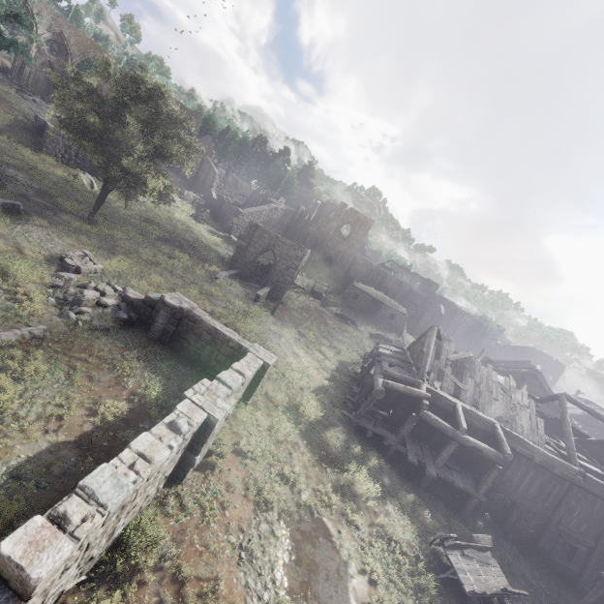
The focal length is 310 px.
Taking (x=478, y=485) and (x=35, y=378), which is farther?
(x=478, y=485)

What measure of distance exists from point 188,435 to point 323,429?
353 inches

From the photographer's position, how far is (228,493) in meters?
9.91

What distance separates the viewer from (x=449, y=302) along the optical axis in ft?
224

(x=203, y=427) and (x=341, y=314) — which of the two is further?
(x=341, y=314)

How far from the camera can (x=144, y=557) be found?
22.6 ft

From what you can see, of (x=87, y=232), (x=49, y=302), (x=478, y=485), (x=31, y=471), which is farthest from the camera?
(x=87, y=232)

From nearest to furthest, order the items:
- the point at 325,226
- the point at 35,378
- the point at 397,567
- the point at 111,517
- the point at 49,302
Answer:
1. the point at 111,517
2. the point at 35,378
3. the point at 397,567
4. the point at 49,302
5. the point at 325,226

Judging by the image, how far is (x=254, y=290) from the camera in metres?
27.6

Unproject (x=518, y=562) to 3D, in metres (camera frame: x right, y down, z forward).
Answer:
(11.05, 13.31, 15.82)

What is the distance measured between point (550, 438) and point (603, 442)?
429 cm

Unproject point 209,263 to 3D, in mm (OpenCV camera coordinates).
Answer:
(-7552, -3137, 25343)

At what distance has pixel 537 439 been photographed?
1800cm

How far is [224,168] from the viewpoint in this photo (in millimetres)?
79323

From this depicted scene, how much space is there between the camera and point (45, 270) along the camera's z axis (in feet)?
44.3

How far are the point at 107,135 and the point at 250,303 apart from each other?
42.0 feet

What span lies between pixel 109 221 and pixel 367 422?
2120 centimetres

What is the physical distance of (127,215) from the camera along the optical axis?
25899 millimetres

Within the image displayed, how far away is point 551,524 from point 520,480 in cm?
256

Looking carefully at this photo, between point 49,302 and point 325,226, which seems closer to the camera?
point 49,302

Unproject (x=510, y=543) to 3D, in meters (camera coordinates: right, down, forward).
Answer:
(11.20, 12.96, 16.63)

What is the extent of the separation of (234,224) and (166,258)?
804 inches

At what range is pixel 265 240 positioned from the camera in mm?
28710
